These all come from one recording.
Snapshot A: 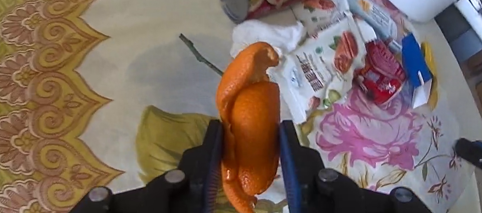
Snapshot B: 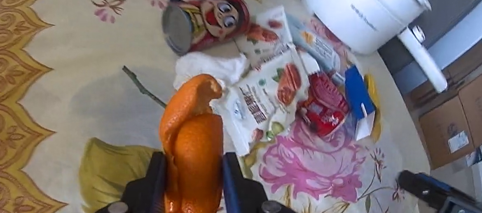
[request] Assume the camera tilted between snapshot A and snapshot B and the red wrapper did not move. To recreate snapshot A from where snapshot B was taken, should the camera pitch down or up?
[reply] Down.
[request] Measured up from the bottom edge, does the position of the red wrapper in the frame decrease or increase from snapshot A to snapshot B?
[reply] Decrease.
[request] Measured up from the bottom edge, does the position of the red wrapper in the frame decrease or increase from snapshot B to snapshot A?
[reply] Increase.
